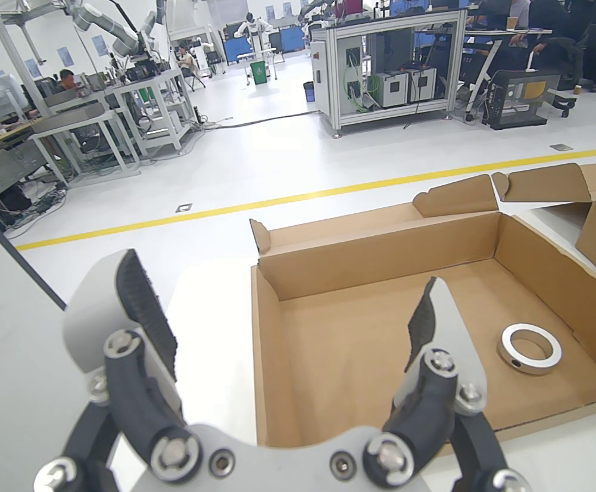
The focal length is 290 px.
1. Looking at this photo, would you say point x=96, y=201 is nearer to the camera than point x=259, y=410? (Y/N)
N
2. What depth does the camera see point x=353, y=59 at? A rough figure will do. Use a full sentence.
From the lens, point x=353, y=59 is about 2.7 m away.
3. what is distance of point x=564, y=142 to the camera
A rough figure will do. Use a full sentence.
In camera coordinates, point x=564, y=142 has a depth of 2.3 m.
